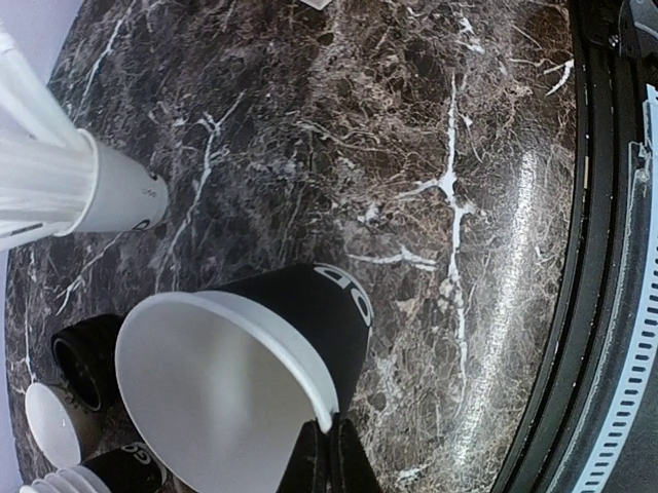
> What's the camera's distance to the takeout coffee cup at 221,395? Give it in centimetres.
13.5cm
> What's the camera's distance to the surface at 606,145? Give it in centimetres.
23.2cm
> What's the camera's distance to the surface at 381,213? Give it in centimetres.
27.9cm
